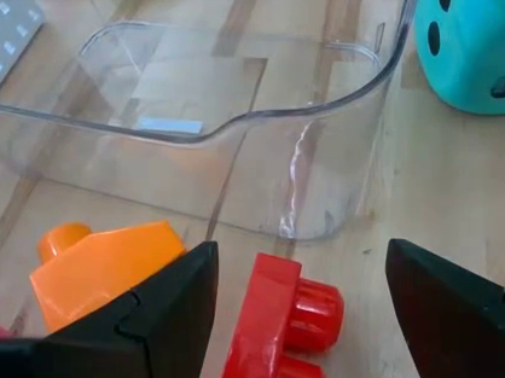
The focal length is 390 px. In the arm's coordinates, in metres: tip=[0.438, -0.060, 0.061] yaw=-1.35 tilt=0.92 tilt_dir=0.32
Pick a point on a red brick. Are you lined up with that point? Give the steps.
Red brick: at (284, 327)
Spot straight below the gripper: (312, 305)
Offset right in the image ~ -0.011 m
Offset up in the image ~ -0.009 m
Image right, in the arm's axes = (cos(yaw), sin(yaw)) = (cos(-1.35), sin(-1.35)) = (0.219, -0.976)
Image up, in the arm's axes = (-sin(yaw), cos(yaw)) = (0.976, 0.219)
Move = offset right * image right + offset up * image up = -0.011 * (0.219, -0.976) + (-0.009) * (0.976, 0.219) = (-0.011, 0.009) m
Target = tip + move = (0.438, -0.060) + (-0.011, 0.009) = (0.427, -0.051) m
Length of the move = sqrt((-0.011)**2 + 0.009**2) = 0.014 m
Lined up (within 0.02 m)? 0.014 < 0.02, so yes
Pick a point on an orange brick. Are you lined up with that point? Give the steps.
Orange brick: at (109, 262)
Spot straight below the gripper: (312, 305)
Offset right in the image ~ -0.087 m
Offset up in the image ~ 0.020 m
Image right, in the arm's axes = (cos(yaw), sin(yaw)) = (cos(-1.35), sin(-1.35)) = (0.219, -0.976)
Image up, in the arm's axes = (-sin(yaw), cos(yaw)) = (0.976, 0.219)
Move = offset right * image right + offset up * image up = -0.087 * (0.219, -0.976) + 0.020 * (0.976, 0.219) = (0.000, 0.089) m
Target = tip + move = (0.438, -0.060) + (0.000, 0.089) = (0.438, 0.029) m
Length of the move = sqrt(0.000**2 + 0.089**2) = 0.089 m
Lined up (within 0.02 m)? 0.089 >= 0.02, so no
